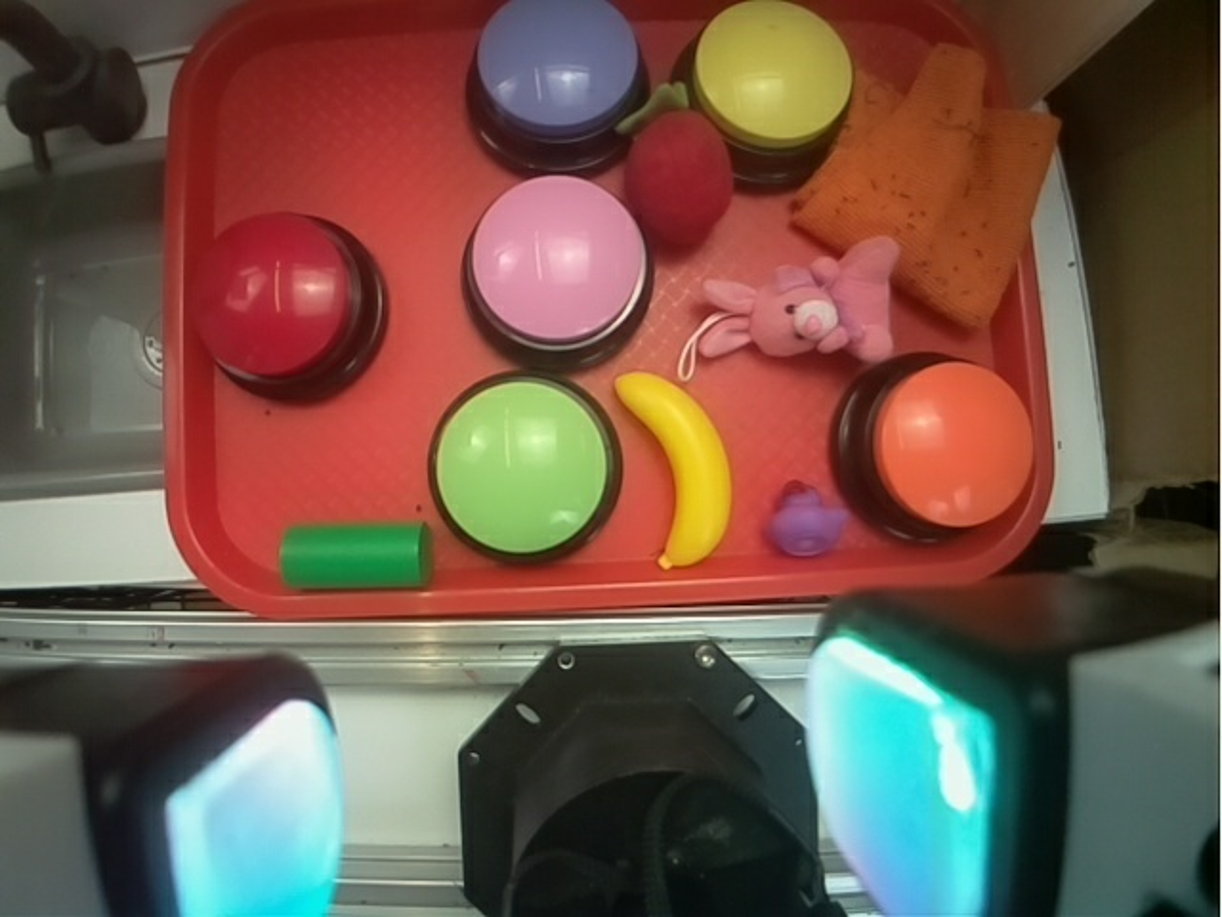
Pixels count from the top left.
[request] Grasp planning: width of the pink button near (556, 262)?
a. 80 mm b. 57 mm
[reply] a
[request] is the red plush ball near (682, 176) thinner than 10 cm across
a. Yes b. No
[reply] a
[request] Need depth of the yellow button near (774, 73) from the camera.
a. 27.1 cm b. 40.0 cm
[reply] a
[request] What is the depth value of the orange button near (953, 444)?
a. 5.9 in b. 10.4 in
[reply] b
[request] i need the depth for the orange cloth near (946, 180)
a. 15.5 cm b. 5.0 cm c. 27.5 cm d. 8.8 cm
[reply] c
